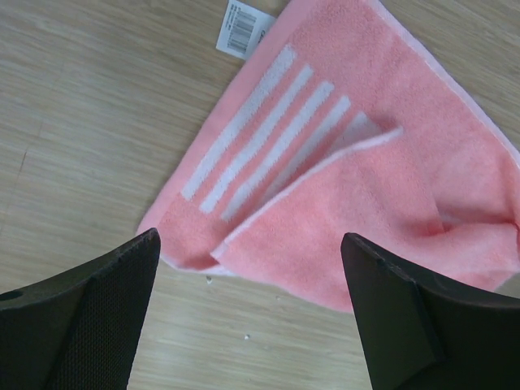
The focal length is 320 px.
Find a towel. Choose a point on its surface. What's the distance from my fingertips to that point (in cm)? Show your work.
Where the fingertips would meet: pixel (253, 236), depth ~ 14.9 cm
Towel: pixel (342, 132), depth ~ 23.3 cm
Ahead = object depth - fingertip depth = 23.3 - 14.9 = 8.4 cm
Right of the fingertips ~ 6.3 cm
Down from the fingertips ~ -6.6 cm
Straight-line distance = sqrt(ahead**2 + right**2 + down**2) = sqrt(8.4**2 + 6.3**2 + (-6.6)**2) = 12.4 cm
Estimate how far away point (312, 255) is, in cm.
26.4
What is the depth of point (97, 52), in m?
0.199
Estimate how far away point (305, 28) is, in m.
0.203
